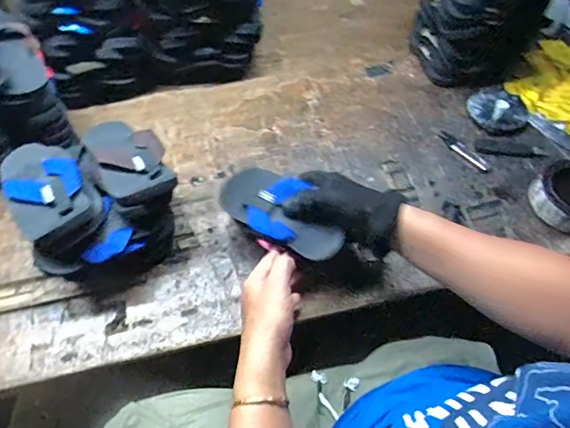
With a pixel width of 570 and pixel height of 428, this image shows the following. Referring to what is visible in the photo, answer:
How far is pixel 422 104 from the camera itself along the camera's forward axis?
0.80 metres

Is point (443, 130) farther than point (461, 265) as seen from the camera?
Yes

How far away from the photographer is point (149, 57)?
0.75 m

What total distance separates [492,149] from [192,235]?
0.49 m

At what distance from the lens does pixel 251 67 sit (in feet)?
2.67

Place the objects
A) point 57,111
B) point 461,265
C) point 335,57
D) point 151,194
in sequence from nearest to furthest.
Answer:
point 461,265 < point 151,194 < point 57,111 < point 335,57

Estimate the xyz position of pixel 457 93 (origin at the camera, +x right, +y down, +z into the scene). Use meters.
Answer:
(0.304, -0.212, 0.813)

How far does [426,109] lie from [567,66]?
1.007 ft

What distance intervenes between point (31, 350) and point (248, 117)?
46.8cm

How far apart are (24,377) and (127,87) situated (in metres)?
0.47

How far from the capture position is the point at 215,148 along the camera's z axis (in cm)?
74.7

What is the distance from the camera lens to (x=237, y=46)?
755mm

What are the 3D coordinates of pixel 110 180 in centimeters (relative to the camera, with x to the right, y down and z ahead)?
(-21.2, -4.1, 56.1)

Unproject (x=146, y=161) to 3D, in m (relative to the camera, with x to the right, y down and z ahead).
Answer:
(-0.176, -0.066, 0.586)

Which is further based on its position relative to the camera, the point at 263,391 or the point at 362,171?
the point at 362,171

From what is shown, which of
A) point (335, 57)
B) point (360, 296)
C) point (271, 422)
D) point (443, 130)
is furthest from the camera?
point (335, 57)

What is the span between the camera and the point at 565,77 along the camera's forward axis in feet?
2.75

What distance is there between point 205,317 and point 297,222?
0.17 metres

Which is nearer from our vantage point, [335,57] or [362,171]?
[362,171]

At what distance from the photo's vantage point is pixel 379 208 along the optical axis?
533mm

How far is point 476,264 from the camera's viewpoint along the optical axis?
1.645 feet

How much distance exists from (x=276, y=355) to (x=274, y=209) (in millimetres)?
185

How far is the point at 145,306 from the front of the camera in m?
0.60
